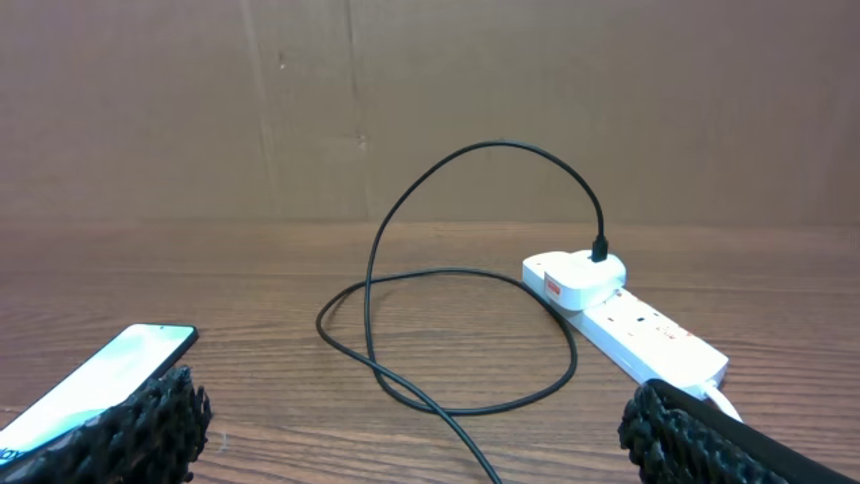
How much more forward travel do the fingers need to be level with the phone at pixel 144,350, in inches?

about 9 in

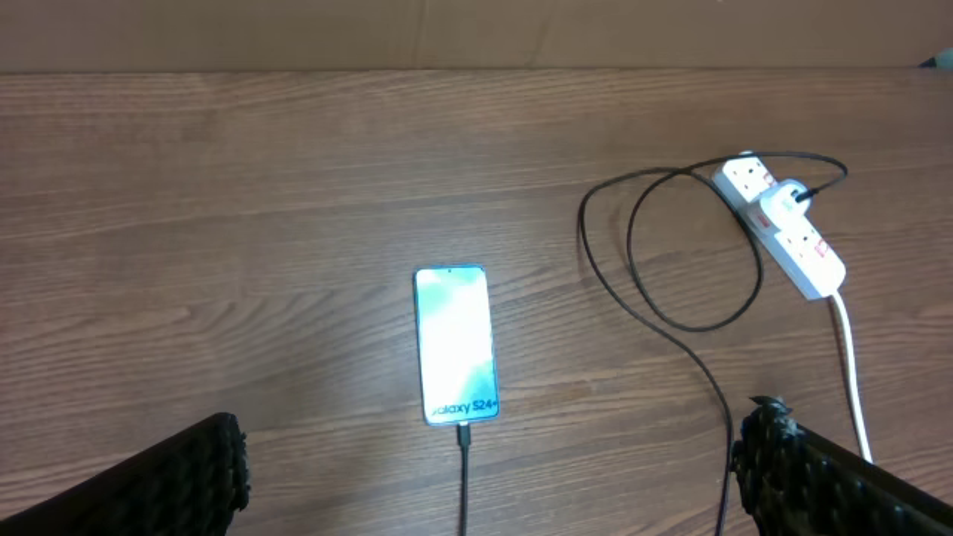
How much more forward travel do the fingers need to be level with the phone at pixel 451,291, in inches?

about 15 in

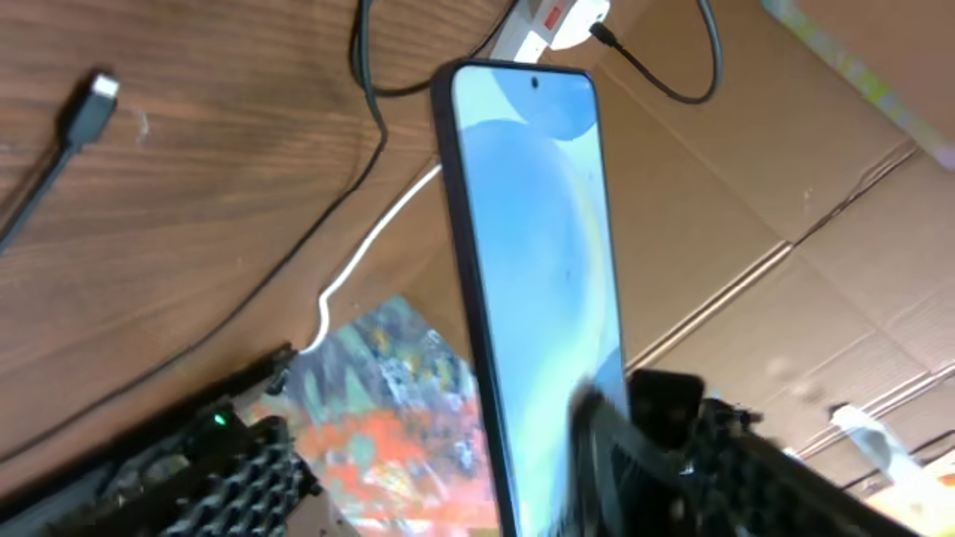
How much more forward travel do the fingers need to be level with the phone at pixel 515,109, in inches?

about 3 in

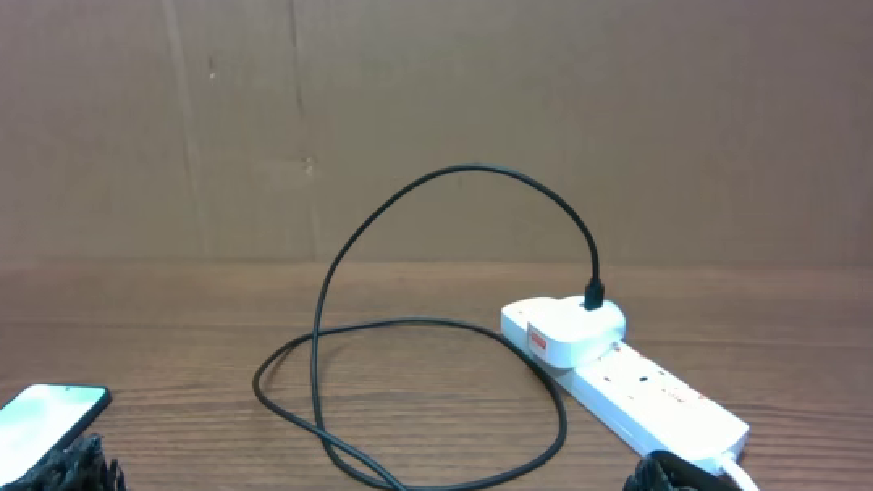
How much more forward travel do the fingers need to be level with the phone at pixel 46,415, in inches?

about 9 in

